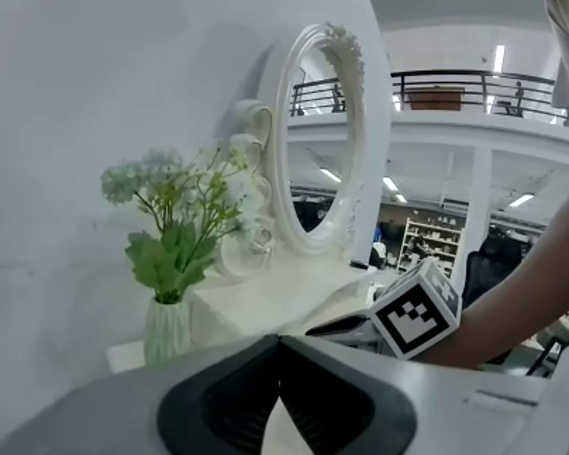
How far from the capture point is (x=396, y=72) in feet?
10.751

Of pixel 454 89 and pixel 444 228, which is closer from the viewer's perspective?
pixel 454 89

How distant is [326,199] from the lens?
2.514 feet

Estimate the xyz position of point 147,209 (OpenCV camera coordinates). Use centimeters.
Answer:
(-12.8, -1.8, 17.6)

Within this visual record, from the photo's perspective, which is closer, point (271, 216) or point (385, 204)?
point (271, 216)

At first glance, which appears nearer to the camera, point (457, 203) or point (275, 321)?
point (275, 321)

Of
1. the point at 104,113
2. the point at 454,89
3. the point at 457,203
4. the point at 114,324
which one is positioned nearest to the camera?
the point at 104,113

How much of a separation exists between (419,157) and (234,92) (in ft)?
14.522

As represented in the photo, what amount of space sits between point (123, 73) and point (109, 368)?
452 mm

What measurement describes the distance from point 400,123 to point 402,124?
36 mm

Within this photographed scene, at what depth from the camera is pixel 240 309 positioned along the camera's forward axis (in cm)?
29.7

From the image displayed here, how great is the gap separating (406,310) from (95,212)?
386 mm

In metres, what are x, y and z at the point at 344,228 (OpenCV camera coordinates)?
(0.223, 0.005, 0.773)

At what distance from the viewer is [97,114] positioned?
0.204 metres

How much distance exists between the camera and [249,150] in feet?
1.168

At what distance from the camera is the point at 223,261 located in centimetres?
34.5

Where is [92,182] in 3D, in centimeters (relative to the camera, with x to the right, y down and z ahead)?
(-25.1, -6.1, 21.7)

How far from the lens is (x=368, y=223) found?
119.1 cm

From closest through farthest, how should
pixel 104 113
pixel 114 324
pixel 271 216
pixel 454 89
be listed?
1. pixel 104 113
2. pixel 114 324
3. pixel 271 216
4. pixel 454 89

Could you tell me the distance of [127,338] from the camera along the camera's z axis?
0.895 feet

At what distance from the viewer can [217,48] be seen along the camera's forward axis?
312mm

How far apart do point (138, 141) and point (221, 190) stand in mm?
184

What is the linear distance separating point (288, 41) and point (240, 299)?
53.5cm
